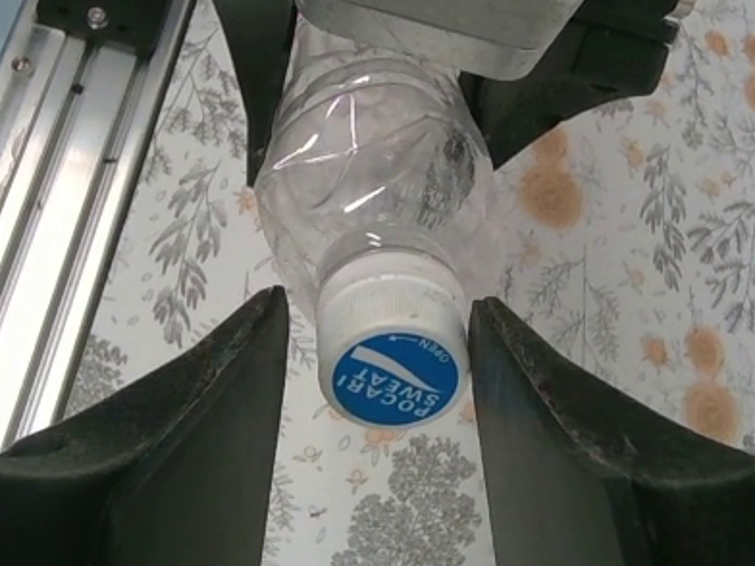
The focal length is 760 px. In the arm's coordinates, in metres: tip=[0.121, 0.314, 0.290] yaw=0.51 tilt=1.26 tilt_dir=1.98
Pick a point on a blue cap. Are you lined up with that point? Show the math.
Blue cap: pixel (395, 370)
Where the gripper would land if lowered straight down: (376, 311)
Gap right in the image ≈ 0.003 m
Gap up in the image ≈ -0.012 m
Image right, in the arm's axes = (cos(yaw), sin(yaw)) = (cos(0.51), sin(0.51)) = (0.873, 0.488)
Image up, in the arm's axes = (-sin(yaw), cos(yaw)) = (-0.488, 0.873)
Move = gap right × image right + gap up × image up = 0.003 × (0.873, 0.488) + (-0.012) × (-0.488, 0.873) = (0.008, -0.009) m
New position = tip + move = (0.121, 0.314) + (0.008, -0.009) = (0.129, 0.305) m
Length of the move = √(0.008² + (-0.009)²) = 0.012 m
Lined up (within 0.02 m)? 0.012 < 0.02, so yes
